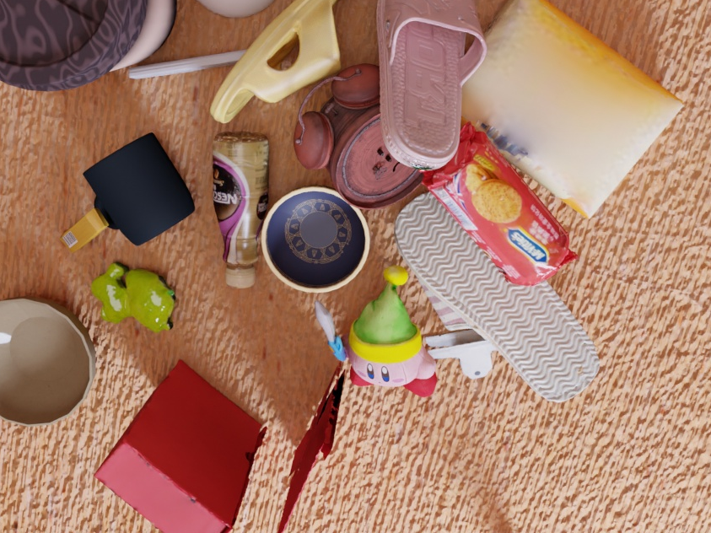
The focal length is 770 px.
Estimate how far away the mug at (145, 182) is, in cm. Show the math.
Opposite edges: (114, 152), (162, 233)
Real size ≈ 10.1 cm
Size in pixels = √((162 − 114)² + (233 − 152)²) = 94 px
Depth = focal length × real size / size in pixels = 770 × 10.1 / 94 = 82.7 cm
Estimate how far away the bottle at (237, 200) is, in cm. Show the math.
Opposite edges: (240, 132), (240, 289)
Real size ≈ 16.8 cm
Size in pixels = 289 − 132 = 157 px
Depth = focal length × real size / size in pixels = 770 × 16.8 / 157 = 82.4 cm
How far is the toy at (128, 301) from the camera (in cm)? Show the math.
Opposite edges: (90, 287), (175, 305)
Real size ≈ 9.8 cm
Size in pixels = √((175 − 90)² + (305 − 287)²) = 87 px
Depth = focal length × real size / size in pixels = 770 × 9.8 / 87 = 86.7 cm
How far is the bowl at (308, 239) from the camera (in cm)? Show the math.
Opposite edges: (260, 239), (369, 239)
Real size ≈ 11.7 cm
Size in pixels = 369 − 260 = 109 px
Depth = focal length × real size / size in pixels = 770 × 11.7 / 109 = 82.7 cm
